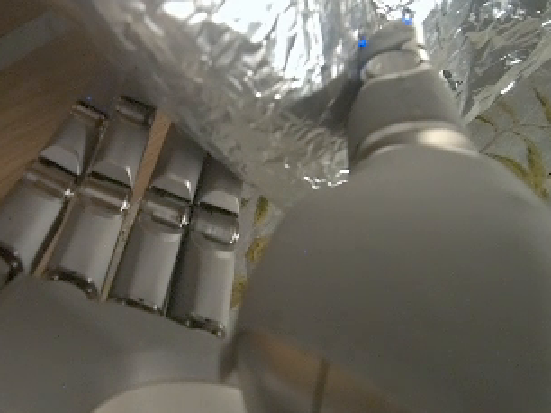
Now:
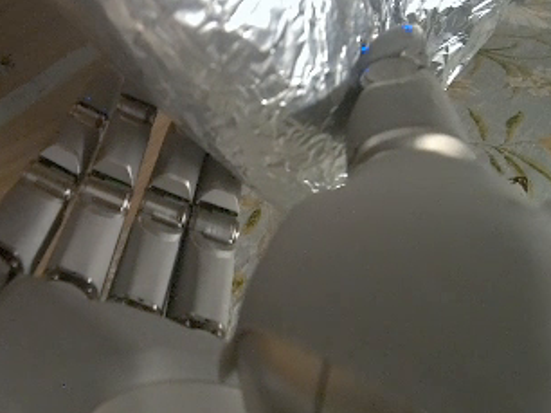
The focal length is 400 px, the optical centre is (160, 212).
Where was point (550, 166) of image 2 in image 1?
out of view
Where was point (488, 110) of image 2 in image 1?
out of view
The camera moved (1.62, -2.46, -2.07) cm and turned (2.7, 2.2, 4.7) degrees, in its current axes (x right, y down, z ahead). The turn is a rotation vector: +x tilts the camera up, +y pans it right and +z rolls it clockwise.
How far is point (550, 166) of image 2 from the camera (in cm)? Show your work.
In image 1: out of view, so can't triangulate
Estimated depth ≈ 47.5 cm
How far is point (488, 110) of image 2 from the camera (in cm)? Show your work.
In image 1: out of view, so can't triangulate
Estimated depth ≈ 53.3 cm
